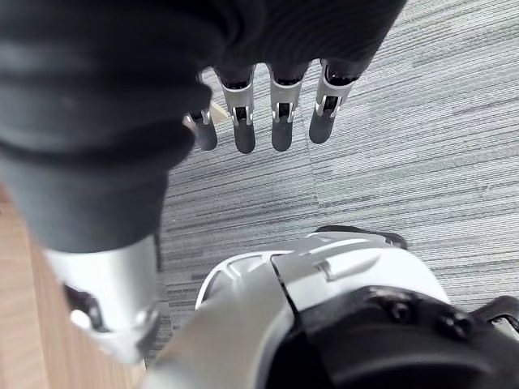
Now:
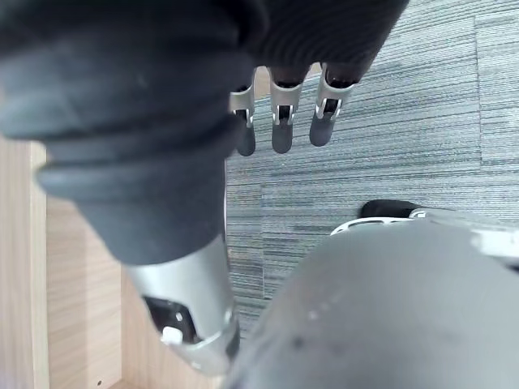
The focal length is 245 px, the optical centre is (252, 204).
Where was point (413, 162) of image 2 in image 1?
[272, 209]
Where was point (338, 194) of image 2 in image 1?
[221, 243]
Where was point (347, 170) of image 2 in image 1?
[225, 221]
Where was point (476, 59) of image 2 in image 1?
[302, 121]
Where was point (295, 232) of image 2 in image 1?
[193, 281]
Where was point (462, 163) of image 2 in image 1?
[306, 207]
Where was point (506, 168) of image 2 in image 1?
[337, 208]
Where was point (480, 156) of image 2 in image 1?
[317, 200]
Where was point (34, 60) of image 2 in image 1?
out of view
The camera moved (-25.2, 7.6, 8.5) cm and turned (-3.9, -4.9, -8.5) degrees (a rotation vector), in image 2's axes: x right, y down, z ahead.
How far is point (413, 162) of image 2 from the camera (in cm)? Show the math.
Match in image 1: (272, 209)
Lens distortion: small
Corrected for the turn = (272, 209) rotated by (3.9, 4.9, 8.5) degrees = (294, 197)
Shift in x = 294 - 413 = -119 px
Pixels from centre = 294 - 252 = 42 px
Depth = (focal length * move right - pixels from centre * move ahead) / shift = (245 * (-25.2) - 42 * 8.5) / (-119) = (-6174 - 357) / (-119) = -6531 / (-119) = 54.9 cm
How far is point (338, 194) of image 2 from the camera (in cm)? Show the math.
Match in image 1: (221, 243)
Lens distortion: small
Corrected for the turn = (221, 243) rotated by (3.9, 4.9, 8.5) degrees = (238, 222)
Shift in x = 238 - 338 = -100 px
Pixels from centre = 238 - 252 = -14 px
Depth = (focal length * move right - pixels from centre * move ahead) / shift = (245 * (-25.2) - (-14) * 8.5) / (-100) = (-6174 - (-119)) / (-100) = -6055 / (-100) = 60.5 cm
